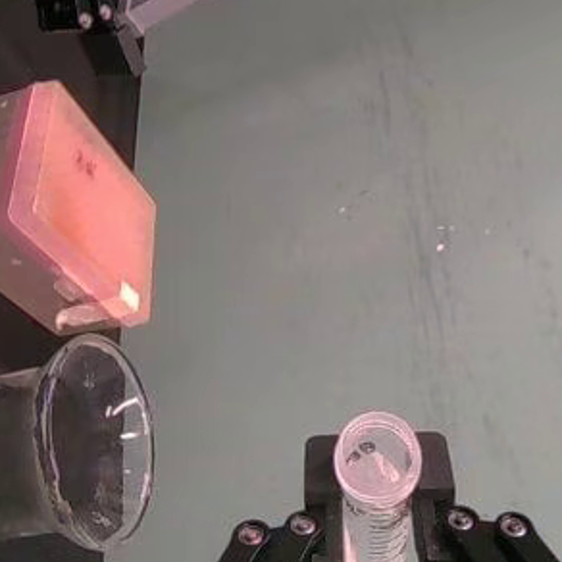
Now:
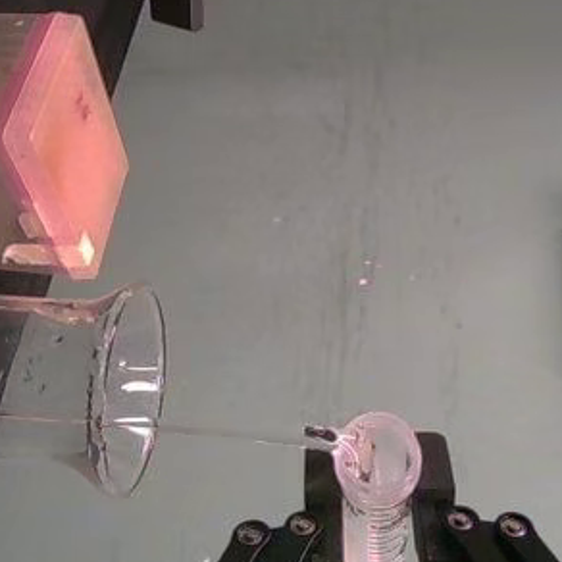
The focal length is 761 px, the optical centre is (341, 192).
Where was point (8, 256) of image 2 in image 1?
[62, 322]
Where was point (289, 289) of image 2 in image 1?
[371, 274]
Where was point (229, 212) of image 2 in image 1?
[295, 215]
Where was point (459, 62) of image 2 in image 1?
[481, 3]
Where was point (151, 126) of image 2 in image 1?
[200, 154]
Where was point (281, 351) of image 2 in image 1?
[378, 335]
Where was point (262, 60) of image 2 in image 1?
[289, 59]
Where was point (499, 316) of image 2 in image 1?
out of view
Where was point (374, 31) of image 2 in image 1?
out of view
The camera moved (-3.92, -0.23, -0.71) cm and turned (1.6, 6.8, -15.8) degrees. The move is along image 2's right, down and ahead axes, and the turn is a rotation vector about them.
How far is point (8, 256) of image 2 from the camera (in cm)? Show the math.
In image 1: (62, 322)
Lens distortion: small
Corrected for the turn = (62, 322) rotated by (-1.6, -6.8, 15.8) degrees = (-76, 253)
Disparity in x = -76 - 8 = -84 px
Pixels from centre = -76 - 341 = -417 px
Depth = (focal length × move right - pixels from centre × move ahead) / disparity = (761 × (-3.92) - (-417) × (-0.71)) / (-84) = (-2983.12 - 296.07) / (-84) = -3279.19 / (-84) = 39.0 cm
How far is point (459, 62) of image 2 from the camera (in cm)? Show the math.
In image 1: (481, 3)
Lens distortion: small
Corrected for the turn = (481, 3) rotated by (-1.6, -6.8, 15.8) degrees = (432, 60)
Disparity in x = 432 - 459 = -27 px
Pixels from centre = 432 - 341 = 91 px
Depth = (focal length × move right - pixels from centre × move ahead) / disparity = (761 × (-3.92) - 91 × (-0.71)) / (-27) = (-2983.12 - (-64.61)) / (-27) = -2918.51 / (-27) = 108.1 cm
